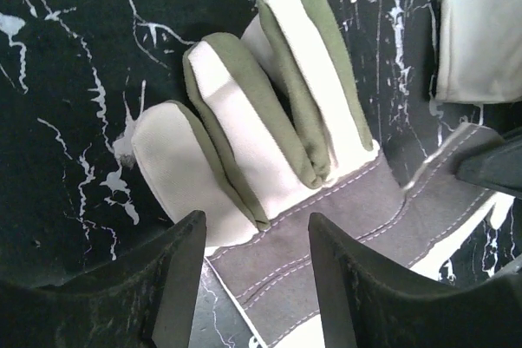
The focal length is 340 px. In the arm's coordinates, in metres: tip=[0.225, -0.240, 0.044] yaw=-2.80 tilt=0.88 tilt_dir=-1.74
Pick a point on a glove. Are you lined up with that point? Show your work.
Glove: pixel (252, 165)
Where the gripper would land if lowered straight down: (242, 212)
Gap right in the picture: about 0.004 m
Gap up in the picture: about 0.023 m
Picture right, in the arm's axes = (cos(yaw), sin(yaw)) = (cos(-2.80), sin(-2.80)) = (-0.942, -0.335)
Picture up, in the arm's axes = (-sin(yaw), cos(yaw)) = (0.335, -0.942)
Move = gap right * picture right + gap up * picture up = 0.004 * (-0.942, -0.335) + 0.023 * (0.335, -0.942) = (0.004, -0.023) m
New position = tip + move = (0.225, -0.240) + (0.004, -0.023) = (0.229, -0.263) m
Distance to move = sqrt(0.004^2 + (-0.023)^2) = 0.023 m
Lined up (within 0.02 m)? 0.023 >= 0.02, so no
